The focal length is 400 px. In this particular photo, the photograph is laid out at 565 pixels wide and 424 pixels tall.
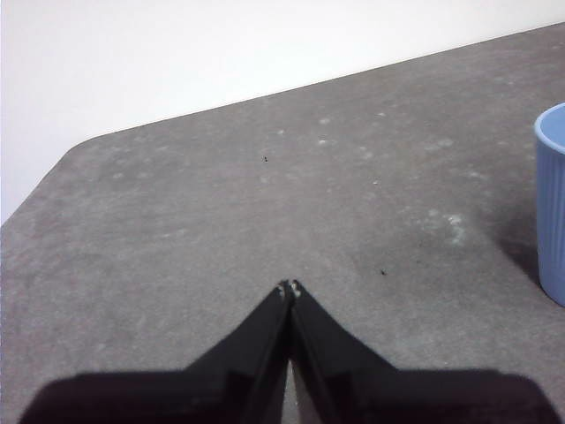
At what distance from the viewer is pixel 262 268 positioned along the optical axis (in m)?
0.331

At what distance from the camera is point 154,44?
2.202 ft

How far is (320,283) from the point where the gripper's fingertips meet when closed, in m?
0.175

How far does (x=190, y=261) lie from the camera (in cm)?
36.0

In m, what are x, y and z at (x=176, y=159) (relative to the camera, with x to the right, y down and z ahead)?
(-0.161, -0.076, 0.572)

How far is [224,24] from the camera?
0.673 meters

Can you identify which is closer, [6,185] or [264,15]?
[264,15]

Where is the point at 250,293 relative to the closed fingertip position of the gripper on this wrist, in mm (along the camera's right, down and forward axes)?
(-30, 36, 177)

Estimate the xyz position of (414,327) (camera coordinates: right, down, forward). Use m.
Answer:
(0.079, 0.073, 0.254)

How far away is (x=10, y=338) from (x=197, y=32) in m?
0.537

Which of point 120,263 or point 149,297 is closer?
point 149,297

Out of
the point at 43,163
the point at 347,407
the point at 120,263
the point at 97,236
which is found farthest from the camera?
the point at 43,163

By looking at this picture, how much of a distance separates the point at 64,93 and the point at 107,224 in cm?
36.9

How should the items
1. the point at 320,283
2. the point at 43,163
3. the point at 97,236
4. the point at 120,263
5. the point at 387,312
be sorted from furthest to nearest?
the point at 43,163 → the point at 97,236 → the point at 120,263 → the point at 320,283 → the point at 387,312

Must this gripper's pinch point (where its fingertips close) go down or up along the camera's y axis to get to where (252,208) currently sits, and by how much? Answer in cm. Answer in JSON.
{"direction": "up", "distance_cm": 3.1}

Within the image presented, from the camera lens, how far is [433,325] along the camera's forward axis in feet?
0.829

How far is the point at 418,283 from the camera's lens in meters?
0.284

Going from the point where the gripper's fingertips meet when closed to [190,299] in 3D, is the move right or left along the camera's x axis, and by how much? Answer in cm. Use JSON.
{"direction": "left", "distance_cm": 7.8}

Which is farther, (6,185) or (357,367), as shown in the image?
(6,185)

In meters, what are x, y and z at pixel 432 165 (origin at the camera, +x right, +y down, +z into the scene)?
(0.147, -0.048, 0.415)

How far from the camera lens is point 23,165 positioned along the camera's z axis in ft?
2.432

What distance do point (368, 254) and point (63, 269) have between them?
293mm

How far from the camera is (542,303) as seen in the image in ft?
0.819

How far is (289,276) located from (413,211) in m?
0.127

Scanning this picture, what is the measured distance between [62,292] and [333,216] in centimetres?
25.4

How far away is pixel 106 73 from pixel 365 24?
1.493 feet

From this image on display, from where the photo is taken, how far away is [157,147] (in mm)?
629
